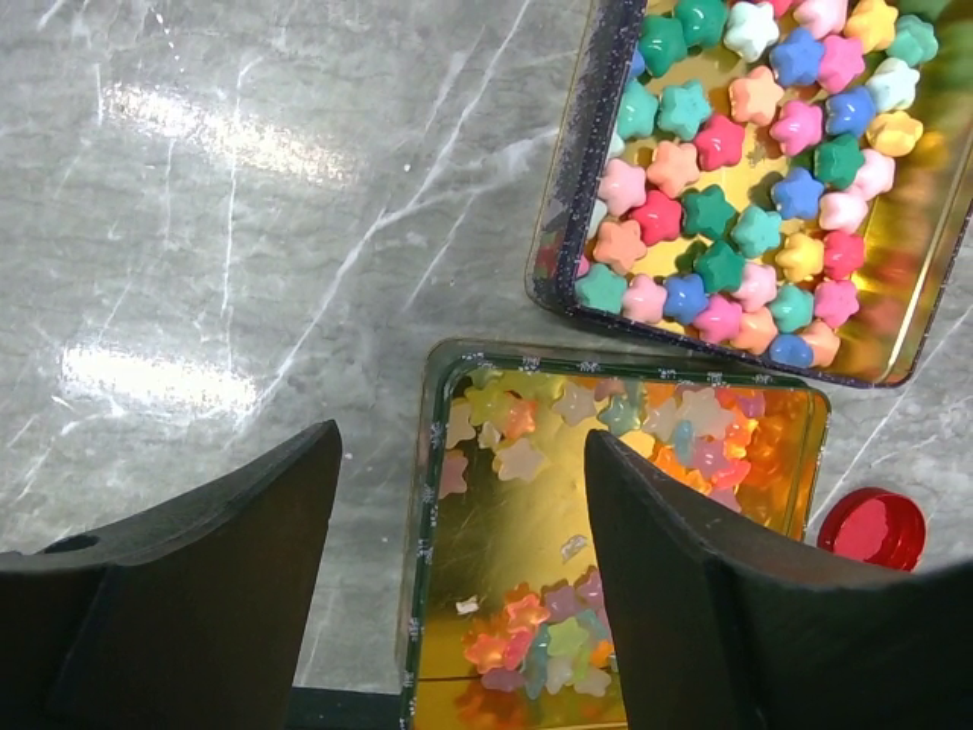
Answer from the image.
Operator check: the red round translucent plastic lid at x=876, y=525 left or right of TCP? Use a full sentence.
Relative to the gripper, the red round translucent plastic lid at x=876, y=525 is on the right.
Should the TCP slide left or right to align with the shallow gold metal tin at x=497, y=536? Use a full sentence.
The shallow gold metal tin at x=497, y=536 is positioned to the gripper's right.
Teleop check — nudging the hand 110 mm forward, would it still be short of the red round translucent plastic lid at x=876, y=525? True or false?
false
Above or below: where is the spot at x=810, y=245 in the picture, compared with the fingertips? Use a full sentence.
In the picture, the spot at x=810, y=245 is above the fingertips.
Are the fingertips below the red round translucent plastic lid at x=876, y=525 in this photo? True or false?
False.
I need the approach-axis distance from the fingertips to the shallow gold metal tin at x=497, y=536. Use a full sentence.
Ignoring sideways offset, the shallow gold metal tin at x=497, y=536 is ahead of the fingertips along the gripper's pointing direction by 3.7 cm.
